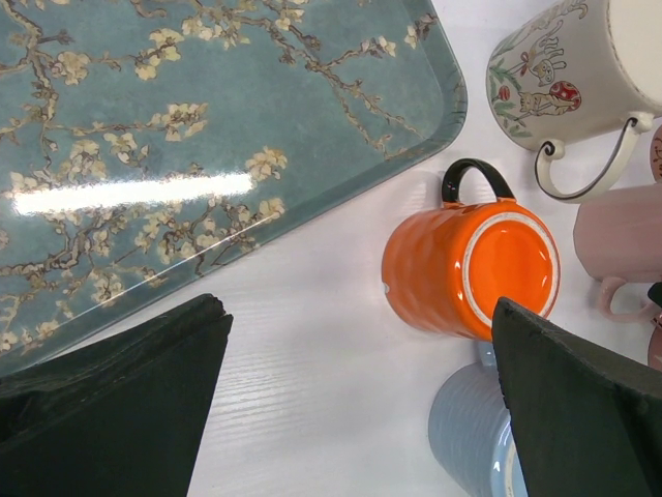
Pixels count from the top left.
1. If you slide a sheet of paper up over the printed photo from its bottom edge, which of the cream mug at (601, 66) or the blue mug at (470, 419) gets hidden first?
the blue mug
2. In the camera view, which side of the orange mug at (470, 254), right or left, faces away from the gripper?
right
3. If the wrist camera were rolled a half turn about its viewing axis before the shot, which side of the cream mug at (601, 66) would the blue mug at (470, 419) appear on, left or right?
right
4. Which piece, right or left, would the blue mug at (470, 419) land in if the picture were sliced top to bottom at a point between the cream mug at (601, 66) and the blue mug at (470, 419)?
left
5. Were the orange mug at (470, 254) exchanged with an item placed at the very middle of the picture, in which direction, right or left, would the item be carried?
right
